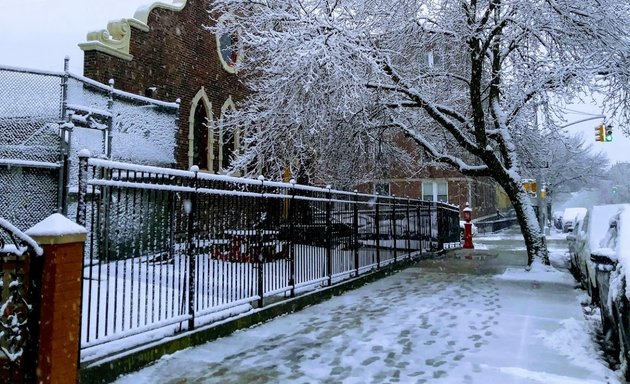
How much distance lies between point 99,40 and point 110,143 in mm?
4525

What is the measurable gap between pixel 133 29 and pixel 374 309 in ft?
34.5

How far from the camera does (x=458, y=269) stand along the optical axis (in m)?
13.0

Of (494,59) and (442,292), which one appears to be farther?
(494,59)

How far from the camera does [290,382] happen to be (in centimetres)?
471

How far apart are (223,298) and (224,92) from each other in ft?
41.9

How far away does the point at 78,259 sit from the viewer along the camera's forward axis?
13.0 ft

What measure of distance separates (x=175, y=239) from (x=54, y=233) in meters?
2.15

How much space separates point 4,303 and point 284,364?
2.72 metres

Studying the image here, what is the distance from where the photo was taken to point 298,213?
8.39m

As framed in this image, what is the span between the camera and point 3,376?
3.71 meters

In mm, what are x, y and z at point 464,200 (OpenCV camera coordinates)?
(10910, 620, 36750)

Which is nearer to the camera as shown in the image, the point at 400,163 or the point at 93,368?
the point at 93,368

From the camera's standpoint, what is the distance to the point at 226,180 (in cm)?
630

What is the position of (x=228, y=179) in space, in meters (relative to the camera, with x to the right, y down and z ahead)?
(-1.09, -0.16, 6.36)

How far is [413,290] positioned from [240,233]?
4.31 metres

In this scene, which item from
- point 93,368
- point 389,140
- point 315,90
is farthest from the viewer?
point 389,140

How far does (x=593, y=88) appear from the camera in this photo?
12.1 m

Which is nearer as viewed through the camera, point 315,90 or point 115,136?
point 115,136

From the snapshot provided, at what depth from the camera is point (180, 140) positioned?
51.6 feet

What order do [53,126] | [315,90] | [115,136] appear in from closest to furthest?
[53,126] < [115,136] < [315,90]

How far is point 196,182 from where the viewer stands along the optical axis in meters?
5.97

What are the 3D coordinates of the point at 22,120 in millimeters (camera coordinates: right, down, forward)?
(-4892, -1196, 8422)
